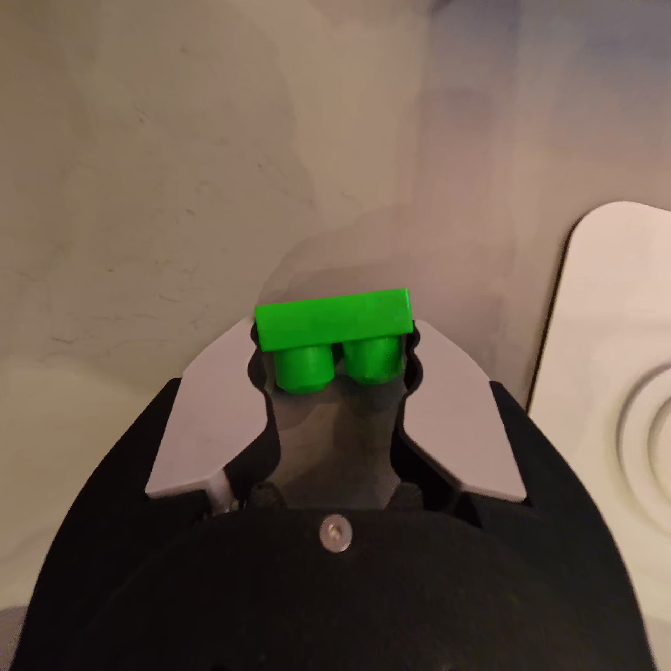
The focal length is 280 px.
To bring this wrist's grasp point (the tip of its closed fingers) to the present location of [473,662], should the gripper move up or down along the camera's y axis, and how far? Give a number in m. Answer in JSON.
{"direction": "down", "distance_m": 0.051}

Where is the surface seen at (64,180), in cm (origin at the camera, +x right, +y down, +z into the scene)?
(-14.3, -8.2, 14.9)

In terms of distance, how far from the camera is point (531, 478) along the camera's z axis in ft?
0.21

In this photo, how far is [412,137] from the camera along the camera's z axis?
152 mm

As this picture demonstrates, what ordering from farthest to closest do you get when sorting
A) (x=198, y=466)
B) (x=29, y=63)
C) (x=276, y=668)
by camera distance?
(x=29, y=63)
(x=198, y=466)
(x=276, y=668)

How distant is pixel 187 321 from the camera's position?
14.6 cm

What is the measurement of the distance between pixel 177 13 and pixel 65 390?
212mm

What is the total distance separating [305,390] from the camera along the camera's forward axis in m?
0.12

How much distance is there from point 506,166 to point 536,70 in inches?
2.26

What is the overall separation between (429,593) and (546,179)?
191mm

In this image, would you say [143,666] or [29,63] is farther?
[29,63]

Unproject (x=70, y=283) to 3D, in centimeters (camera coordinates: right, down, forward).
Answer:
(-13.7, -2.7, 14.6)

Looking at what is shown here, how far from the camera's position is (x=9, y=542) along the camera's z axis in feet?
0.45

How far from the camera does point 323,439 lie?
14.2cm

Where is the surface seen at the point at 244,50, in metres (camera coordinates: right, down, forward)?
(-0.050, -0.156, 0.154)

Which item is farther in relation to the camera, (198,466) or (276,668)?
(198,466)

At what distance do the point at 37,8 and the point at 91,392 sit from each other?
211 millimetres

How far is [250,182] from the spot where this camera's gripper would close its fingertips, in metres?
0.09

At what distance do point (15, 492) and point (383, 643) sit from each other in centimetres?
19.6

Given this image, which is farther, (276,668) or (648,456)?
(648,456)

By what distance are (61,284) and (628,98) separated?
31.9cm

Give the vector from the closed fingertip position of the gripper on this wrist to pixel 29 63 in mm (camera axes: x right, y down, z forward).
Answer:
(-166, -139, 7)

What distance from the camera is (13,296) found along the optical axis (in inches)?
5.71

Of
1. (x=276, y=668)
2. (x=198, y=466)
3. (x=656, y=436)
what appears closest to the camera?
(x=276, y=668)

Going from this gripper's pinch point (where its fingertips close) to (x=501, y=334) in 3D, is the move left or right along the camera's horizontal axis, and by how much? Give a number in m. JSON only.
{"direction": "right", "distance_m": 0.086}

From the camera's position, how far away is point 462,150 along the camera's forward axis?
0.15 metres

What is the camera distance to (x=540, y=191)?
15.1 centimetres
